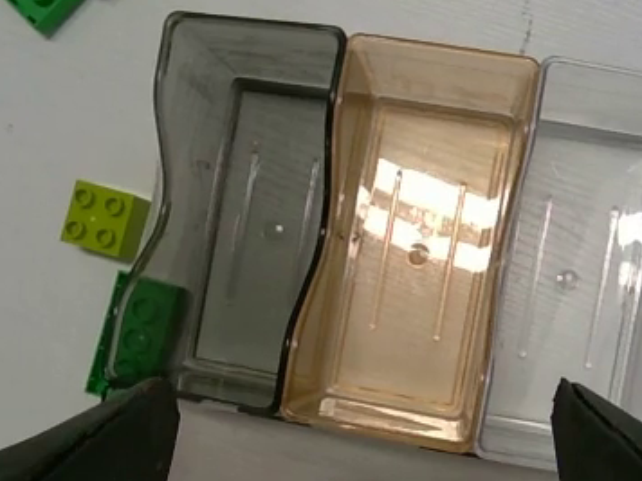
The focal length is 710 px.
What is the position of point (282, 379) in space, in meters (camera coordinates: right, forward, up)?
(-0.015, 0.281, -0.056)

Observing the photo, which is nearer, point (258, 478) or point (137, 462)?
point (137, 462)

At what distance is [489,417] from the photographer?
0.327 m

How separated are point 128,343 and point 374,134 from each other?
0.501 ft

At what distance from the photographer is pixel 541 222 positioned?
336 millimetres

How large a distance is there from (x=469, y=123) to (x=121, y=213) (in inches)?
6.91

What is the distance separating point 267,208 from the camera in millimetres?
363

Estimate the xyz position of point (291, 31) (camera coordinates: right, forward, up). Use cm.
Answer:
(-1.1, 30.2, 8.5)

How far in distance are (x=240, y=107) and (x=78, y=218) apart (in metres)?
0.097

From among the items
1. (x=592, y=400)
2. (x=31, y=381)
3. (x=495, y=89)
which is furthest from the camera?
(x=31, y=381)

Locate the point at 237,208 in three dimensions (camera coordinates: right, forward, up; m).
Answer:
(-0.041, 0.366, 0.016)

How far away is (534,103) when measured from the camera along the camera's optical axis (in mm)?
275

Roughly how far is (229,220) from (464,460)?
16.7 cm

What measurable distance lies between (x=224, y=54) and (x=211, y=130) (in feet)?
0.123

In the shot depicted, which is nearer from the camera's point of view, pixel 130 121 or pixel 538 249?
pixel 538 249

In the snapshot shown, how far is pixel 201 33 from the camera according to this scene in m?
0.324

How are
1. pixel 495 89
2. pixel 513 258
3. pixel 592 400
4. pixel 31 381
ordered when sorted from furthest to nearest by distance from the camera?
pixel 31 381
pixel 513 258
pixel 495 89
pixel 592 400

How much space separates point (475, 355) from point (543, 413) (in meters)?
0.043

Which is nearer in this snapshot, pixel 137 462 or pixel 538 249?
pixel 137 462

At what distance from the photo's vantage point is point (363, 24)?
367 mm

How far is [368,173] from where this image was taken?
1.165ft

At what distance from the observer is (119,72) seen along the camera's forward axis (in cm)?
38.8

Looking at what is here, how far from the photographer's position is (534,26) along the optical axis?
1.149ft
